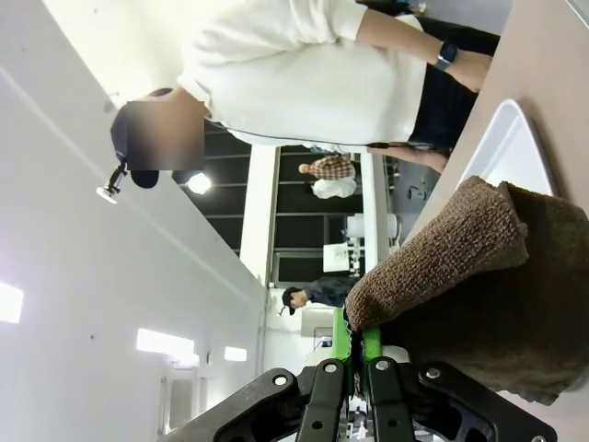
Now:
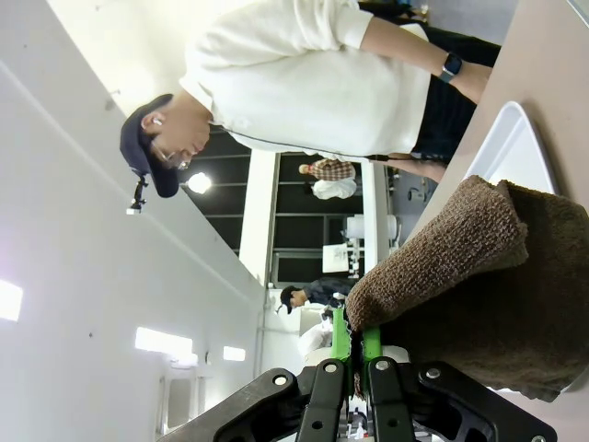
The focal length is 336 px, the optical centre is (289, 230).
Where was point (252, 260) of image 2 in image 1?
[253, 260]
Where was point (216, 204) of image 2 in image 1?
[216, 205]
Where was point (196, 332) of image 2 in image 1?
[197, 333]
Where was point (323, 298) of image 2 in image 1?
[324, 298]
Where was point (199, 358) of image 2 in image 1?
[200, 359]
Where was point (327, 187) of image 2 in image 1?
[327, 186]
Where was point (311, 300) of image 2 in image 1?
[312, 300]
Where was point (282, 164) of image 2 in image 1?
[281, 164]
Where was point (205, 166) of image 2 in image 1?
[205, 166]
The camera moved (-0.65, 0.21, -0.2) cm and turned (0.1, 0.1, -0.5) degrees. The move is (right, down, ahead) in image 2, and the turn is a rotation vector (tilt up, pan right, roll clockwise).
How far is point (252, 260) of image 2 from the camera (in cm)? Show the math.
In image 1: (253, 260)
Lens distortion: small
Corrected for the turn = (253, 260) rotated by (-0.1, -0.1, 0.5) degrees = (252, 260)
Disparity in x = 252 - 252 = 0 px, too small to triangulate
Depth by eye ≈ 635.4 cm
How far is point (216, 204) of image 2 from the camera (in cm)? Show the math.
In image 1: (216, 205)
Lens distortion: small
Corrected for the turn = (216, 205) rotated by (-0.1, -0.1, 0.5) degrees = (216, 205)
Disparity in y = 205 - 204 = 1 px, too small to triangulate
Depth by eye ≈ 659.1 cm
